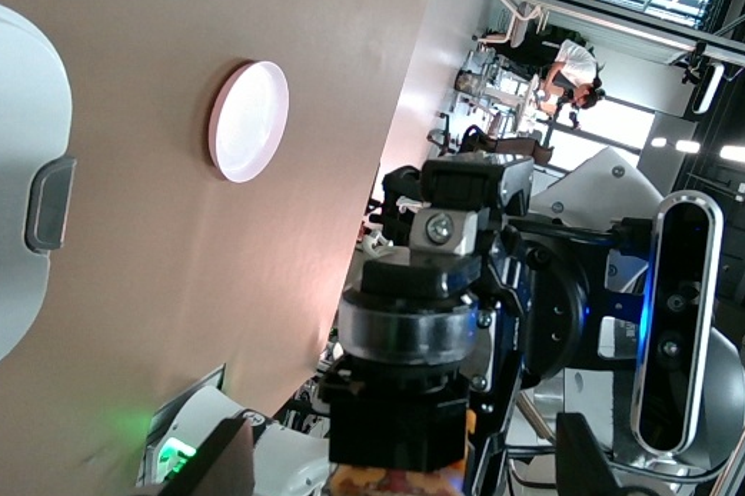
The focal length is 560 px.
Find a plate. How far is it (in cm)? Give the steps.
Position in the image: (248, 120)
Edges: (230, 179), (265, 61)
Apparent size = sqrt((265 - 230)**2 + (179 - 61)**2) = 123 px
Physical size ~ 18.0 cm
Distance = focal length * physical size / apparent size = 560 * 18.0 / 123 = 82.0 cm
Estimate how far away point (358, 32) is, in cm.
109.8
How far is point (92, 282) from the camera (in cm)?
64.8
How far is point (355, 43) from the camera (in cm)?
110.1
